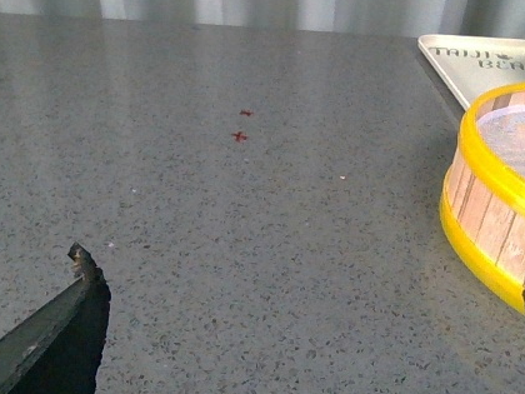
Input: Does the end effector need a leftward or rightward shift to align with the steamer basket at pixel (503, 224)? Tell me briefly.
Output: Right!
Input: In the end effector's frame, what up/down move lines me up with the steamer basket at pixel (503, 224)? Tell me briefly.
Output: Go 7.9 cm down.
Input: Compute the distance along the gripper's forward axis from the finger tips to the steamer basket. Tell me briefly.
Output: Estimated 13.6 cm.
